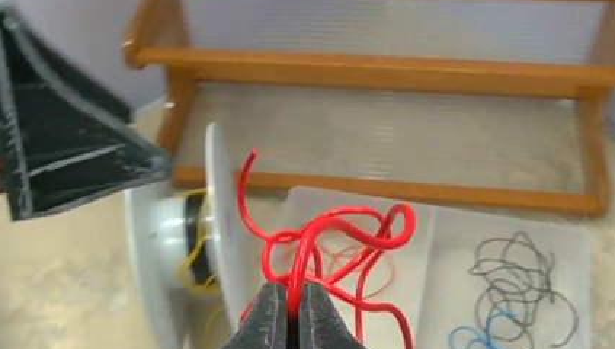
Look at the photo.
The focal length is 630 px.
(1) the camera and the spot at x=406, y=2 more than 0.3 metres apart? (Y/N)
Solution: Y
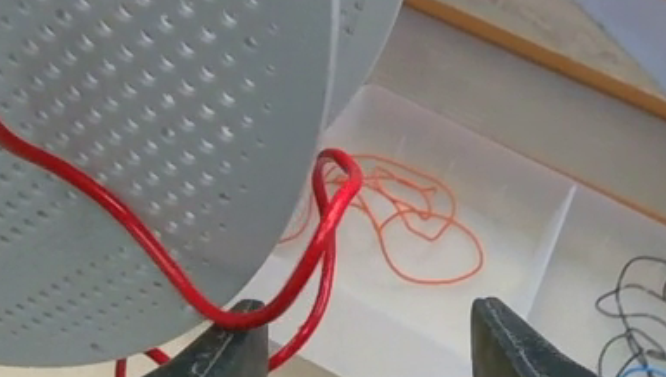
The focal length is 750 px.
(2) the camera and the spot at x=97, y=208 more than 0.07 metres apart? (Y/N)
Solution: Y
